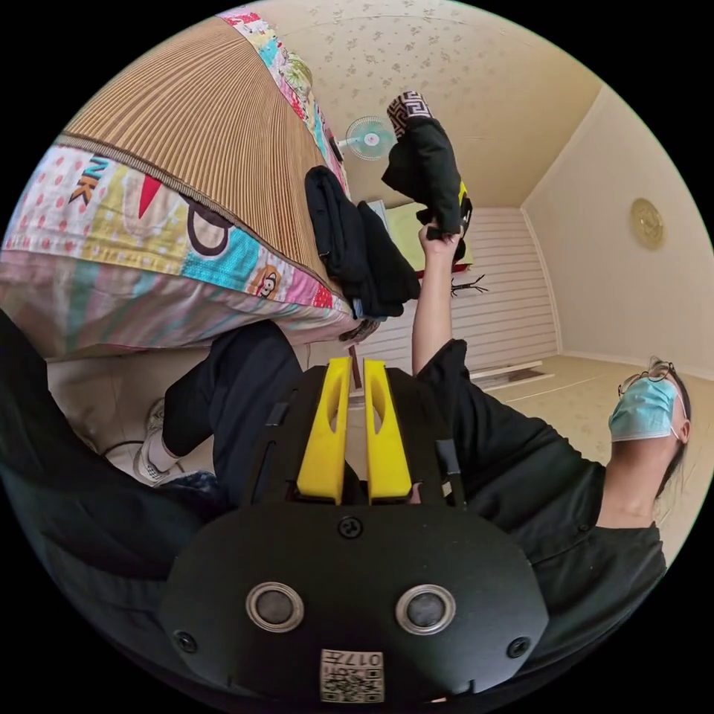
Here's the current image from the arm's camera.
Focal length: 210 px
How far back from the lens is the point at column 507, row 262?
244 centimetres

Tell me how far into the scene the point at column 384, row 285 sits, measured from the camera.
77 centimetres

Checking: how far is the point at column 408, row 245 from the point at column 505, row 268?
152 centimetres

The point at column 507, row 262 and the point at column 332, row 204: distance?
311 centimetres

Estimate the camera's range to the point at column 374, row 256.
74 centimetres

What distance is the point at column 408, row 245 from the camera at?
235 centimetres

Does the camera see the point at column 332, row 204 at a greater distance than the point at column 505, row 268?
No

How far is it from the point at column 384, row 285 over to the point at column 374, row 256?
12 centimetres

